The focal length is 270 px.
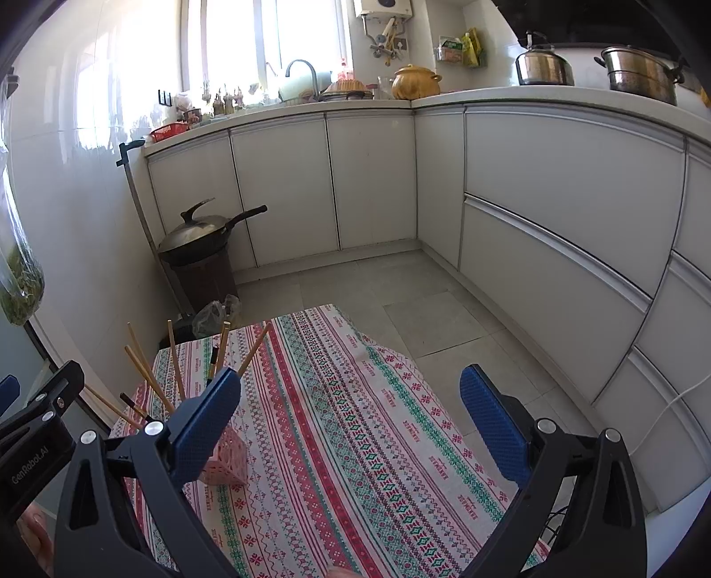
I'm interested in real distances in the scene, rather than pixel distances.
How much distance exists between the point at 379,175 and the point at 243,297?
834mm

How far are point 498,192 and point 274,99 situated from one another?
141.0cm

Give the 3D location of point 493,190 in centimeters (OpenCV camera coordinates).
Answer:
(44.3, -32.3, 73.0)

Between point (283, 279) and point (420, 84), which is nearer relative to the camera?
point (420, 84)

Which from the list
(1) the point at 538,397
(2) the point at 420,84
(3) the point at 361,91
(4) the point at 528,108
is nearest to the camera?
(4) the point at 528,108

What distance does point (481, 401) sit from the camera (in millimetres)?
84

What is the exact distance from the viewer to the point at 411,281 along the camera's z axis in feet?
3.913

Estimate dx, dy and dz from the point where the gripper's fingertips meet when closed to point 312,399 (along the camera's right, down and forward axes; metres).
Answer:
(-0.063, 0.132, 0.285)

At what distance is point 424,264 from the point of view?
51.36 inches

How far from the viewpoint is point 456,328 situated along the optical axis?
91.1 cm

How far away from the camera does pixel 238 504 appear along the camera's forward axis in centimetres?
26.3

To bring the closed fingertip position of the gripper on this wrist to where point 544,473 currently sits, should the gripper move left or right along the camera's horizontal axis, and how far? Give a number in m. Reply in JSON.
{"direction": "right", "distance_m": 0.045}

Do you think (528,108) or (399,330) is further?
(399,330)

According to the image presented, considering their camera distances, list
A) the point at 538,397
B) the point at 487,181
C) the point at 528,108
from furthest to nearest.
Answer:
the point at 487,181
the point at 538,397
the point at 528,108

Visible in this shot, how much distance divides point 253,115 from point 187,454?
3.876 feet

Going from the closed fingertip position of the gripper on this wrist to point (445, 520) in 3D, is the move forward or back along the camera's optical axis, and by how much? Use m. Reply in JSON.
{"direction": "forward", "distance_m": 0.102}

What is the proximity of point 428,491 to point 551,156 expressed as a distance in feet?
2.365

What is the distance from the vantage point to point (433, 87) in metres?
0.910

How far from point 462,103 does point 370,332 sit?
87.0 centimetres

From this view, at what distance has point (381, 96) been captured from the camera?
4.129 feet

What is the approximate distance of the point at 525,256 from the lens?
2.182 ft

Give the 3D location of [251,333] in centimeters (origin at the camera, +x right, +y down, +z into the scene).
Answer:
(-21.6, 8.5, 56.2)

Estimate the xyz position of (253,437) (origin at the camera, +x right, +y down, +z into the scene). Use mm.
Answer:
(-150, 220, 360)

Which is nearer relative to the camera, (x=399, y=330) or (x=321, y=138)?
(x=399, y=330)

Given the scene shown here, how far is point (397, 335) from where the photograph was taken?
923 millimetres

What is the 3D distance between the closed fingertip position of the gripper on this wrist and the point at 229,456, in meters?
0.268

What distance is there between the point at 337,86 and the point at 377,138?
1.268 feet
